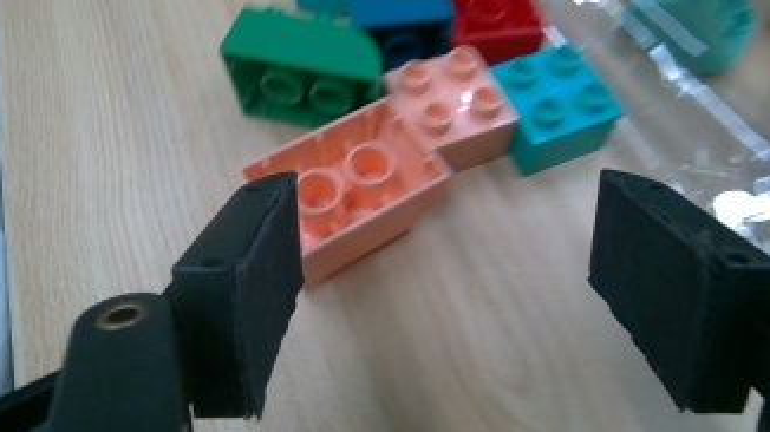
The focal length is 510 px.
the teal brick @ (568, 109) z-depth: 15.5cm.
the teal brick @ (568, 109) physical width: 2.9cm.
